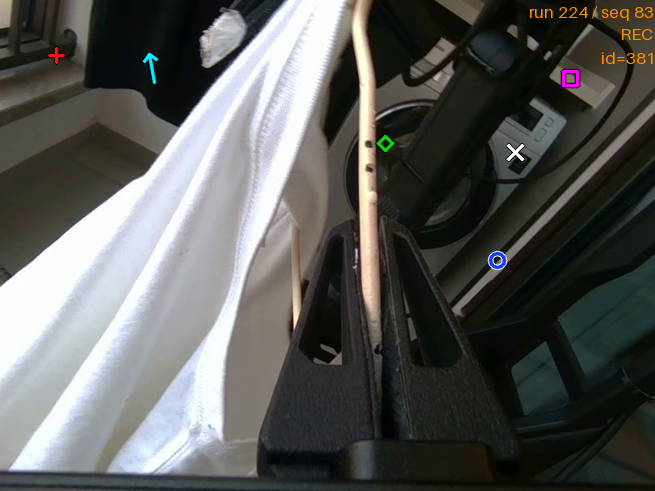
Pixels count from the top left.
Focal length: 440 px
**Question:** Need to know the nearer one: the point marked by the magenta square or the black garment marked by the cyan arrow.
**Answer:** The black garment marked by the cyan arrow

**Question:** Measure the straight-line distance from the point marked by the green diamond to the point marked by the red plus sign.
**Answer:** ~3 feet

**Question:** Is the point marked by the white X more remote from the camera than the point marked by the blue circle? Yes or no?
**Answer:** No

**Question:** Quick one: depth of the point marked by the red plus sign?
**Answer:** ~4 feet

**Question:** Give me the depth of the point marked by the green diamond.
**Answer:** ~5 feet

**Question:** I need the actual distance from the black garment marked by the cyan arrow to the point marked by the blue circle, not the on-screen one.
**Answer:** ~4 feet

